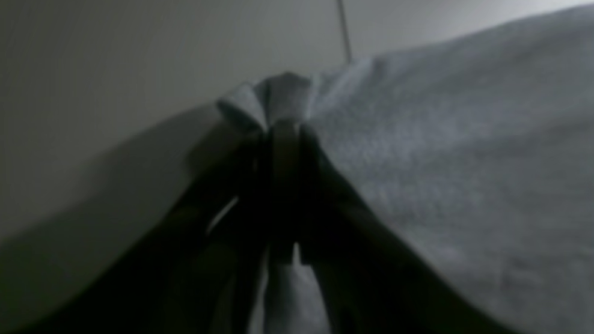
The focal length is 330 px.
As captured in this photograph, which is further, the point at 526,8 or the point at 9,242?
the point at 526,8

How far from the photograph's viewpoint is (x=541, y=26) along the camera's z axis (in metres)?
0.157

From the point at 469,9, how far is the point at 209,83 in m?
0.119

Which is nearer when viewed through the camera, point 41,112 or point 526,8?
point 41,112

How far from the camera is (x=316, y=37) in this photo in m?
0.130

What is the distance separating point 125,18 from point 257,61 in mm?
49

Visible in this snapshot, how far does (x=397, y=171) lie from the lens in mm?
134

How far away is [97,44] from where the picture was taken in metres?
0.110

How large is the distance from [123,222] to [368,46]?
117mm

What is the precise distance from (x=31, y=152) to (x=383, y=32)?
14.0 cm

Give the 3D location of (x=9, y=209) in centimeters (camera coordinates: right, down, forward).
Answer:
(-9.7, 1.5, 10.4)

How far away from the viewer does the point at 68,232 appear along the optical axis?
109mm

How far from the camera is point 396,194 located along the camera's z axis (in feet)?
0.441

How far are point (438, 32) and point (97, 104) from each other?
0.459 ft

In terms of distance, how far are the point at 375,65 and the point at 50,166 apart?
12.7 cm

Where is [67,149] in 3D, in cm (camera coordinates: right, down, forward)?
(-8.0, -0.6, 10.8)

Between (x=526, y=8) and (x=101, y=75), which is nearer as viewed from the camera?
(x=101, y=75)

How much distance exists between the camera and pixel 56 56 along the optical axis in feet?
0.350

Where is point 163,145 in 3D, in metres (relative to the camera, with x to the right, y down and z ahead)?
(-0.048, -0.008, 0.116)

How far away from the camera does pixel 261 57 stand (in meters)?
0.125

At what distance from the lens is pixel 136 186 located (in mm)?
114
